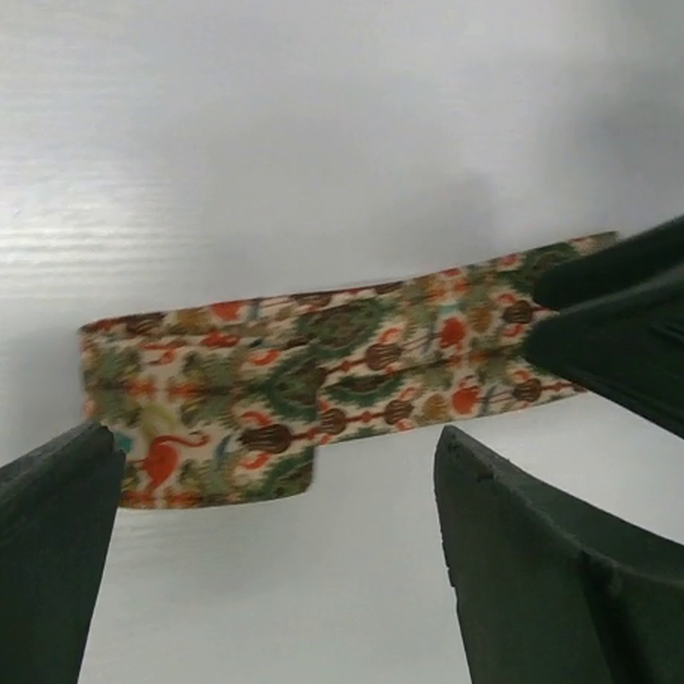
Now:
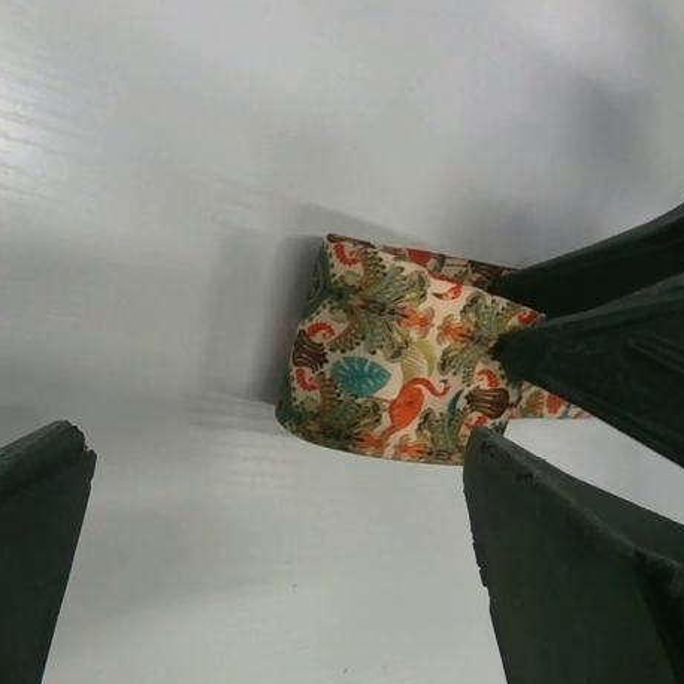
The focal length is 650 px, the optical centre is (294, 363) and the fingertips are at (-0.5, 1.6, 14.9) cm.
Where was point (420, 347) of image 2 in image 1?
[152, 410]
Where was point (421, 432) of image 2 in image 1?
[185, 481]
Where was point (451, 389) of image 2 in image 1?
[212, 437]
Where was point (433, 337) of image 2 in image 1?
[165, 398]
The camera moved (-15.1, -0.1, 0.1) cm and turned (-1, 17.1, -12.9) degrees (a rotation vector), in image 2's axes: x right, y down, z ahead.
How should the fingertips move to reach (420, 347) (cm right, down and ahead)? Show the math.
Same point in image 1: (152, 410)
Lens distortion: small
With the camera's turn undone = (152, 410) rotated by (1, -17.1, 12.9) degrees = (-78, 343)
Shift in x = -78 - 420 = -498 px
Pixels from centre = -78 - 294 = -372 px
Depth = (focal length * move right - pixels from centre * move ahead) / shift = (650 * (-15.1) - (-372) * 0.1) / (-498) = (-9815 - (-37.2)) / (-498) = -9777.8 / (-498) = 19.6 cm
Right of the camera = (x - centre x) * depth / focal length = (420 - 294) * 19.6 / 650 = 3.8 cm
Down from the camera = (y - centre y) * depth / focal length = (347 - 363) * 19.6 / 650 = -0.5 cm
Offset = (right, down, depth) - fingertips = (3.8, -0.5, 19.6) - (-0.5, 1.6, 14.9) = (4.3, -2.1, 4.7) cm
Between the fingers? no
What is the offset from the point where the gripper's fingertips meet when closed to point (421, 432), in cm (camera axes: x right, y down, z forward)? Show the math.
Same point in image 1: (185, 481)
Lens distortion: small
With the camera's turn undone = (185, 481) rotated by (1, -17.1, 12.9) degrees = (-56, 428)
Shift in x = -56 - 421 = -477 px
Pixels from centre = -56 - 294 = -350 px
Depth = (focal length * move right - pixels from centre * move ahead) / shift = (650 * (-15.1) - (-350) * 0.1) / (-477) = (-9815 - (-35)) / (-477) = -9780 / (-477) = 20.5 cm
Right of the camera = (x - centre x) * depth / focal length = (421 - 294) * 20.5 / 650 = 4.0 cm
Down from the camera = (y - centre y) * depth / focal length = (432 - 363) * 20.5 / 650 = 2.2 cm
Offset = (right, down, depth) - fingertips = (4.0, 2.2, 20.5) - (-0.5, 1.6, 14.9) = (4.5, 0.6, 5.6) cm
Between the fingers? no
